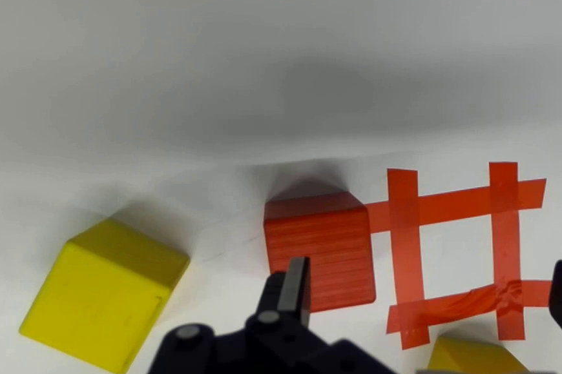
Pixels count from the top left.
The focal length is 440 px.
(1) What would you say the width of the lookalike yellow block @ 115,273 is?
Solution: About 4.9 cm.
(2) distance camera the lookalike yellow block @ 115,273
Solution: Its depth is about 19.6 cm.
